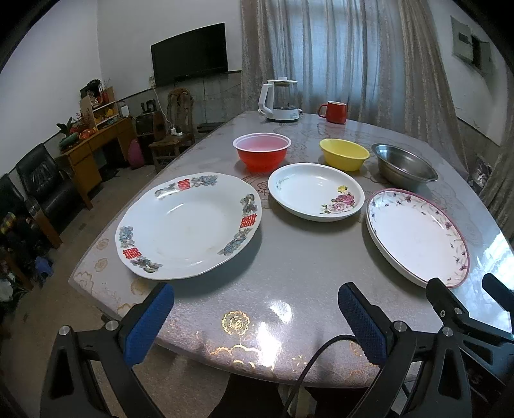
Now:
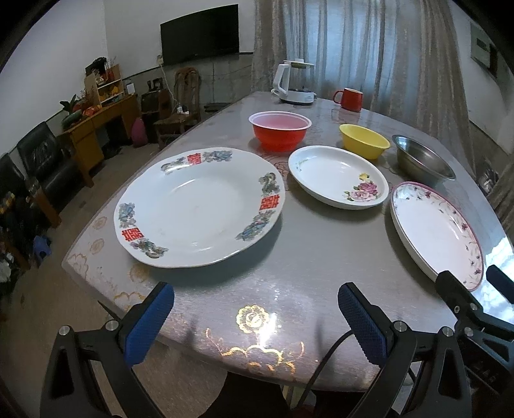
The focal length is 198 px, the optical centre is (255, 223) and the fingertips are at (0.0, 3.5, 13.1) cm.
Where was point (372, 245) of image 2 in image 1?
[349, 253]
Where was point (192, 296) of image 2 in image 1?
[185, 304]
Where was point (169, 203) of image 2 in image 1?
[163, 225]
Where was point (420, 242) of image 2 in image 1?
[398, 246]
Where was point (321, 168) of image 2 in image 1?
[300, 184]
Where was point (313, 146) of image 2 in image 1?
[292, 164]
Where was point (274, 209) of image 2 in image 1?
[251, 227]
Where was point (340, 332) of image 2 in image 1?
[323, 334]
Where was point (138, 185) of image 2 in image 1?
[136, 209]
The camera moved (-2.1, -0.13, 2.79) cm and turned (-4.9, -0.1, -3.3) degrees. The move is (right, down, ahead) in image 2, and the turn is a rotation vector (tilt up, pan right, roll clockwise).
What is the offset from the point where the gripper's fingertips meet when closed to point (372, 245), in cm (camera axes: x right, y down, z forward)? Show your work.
Same point in image 1: (349, 253)
Lens distortion: too large to triangulate
Depth: about 20.1 cm
Right of the camera: about 13.6 cm
Down from the camera: about 2.5 cm
Offset = (right, down, depth) - fingertips = (13.6, 2.5, 20.1) - (0.0, 3.5, 13.1) = (13.6, -1.0, 7.0) cm
If I closed now, would that point be between the fingertips? no
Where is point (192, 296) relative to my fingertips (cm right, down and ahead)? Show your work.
Same point in image 1: (185, 304)
Lens distortion: too large to triangulate
Depth: about 16.5 cm
Right of the camera: about -5.7 cm
Down from the camera: about 6.6 cm
Offset = (right, down, depth) - fingertips = (-5.7, 6.6, 16.5) - (0.0, 3.5, 13.1) = (-5.7, 3.1, 3.4) cm
If I closed now, would that point be between the fingertips? no
